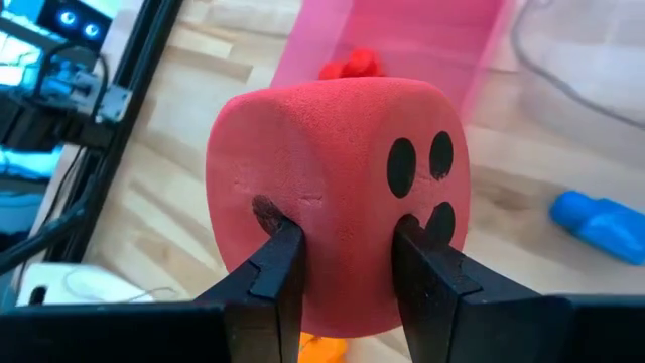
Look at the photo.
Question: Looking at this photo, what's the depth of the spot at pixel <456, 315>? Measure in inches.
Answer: 2.6

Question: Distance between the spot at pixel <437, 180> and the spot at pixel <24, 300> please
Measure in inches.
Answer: 24.3

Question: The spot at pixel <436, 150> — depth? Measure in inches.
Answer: 4.4

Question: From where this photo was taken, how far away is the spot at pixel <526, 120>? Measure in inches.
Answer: 11.1

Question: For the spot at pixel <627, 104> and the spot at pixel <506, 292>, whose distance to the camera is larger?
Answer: spot at pixel <627, 104>

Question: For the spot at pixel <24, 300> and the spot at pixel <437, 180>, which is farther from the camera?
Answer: spot at pixel <24, 300>

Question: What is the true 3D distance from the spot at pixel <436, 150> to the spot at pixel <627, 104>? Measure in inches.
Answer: 9.8

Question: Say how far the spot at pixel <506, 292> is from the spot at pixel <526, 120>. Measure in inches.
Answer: 10.7

